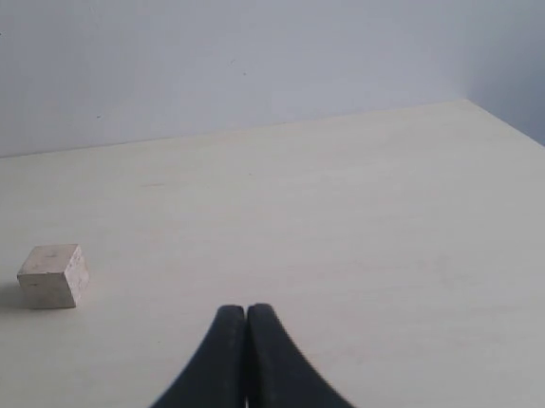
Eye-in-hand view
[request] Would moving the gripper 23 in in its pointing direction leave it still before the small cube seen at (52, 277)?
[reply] No.
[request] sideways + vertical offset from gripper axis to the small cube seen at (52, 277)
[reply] Left by 14.8 cm and down by 10.9 cm.
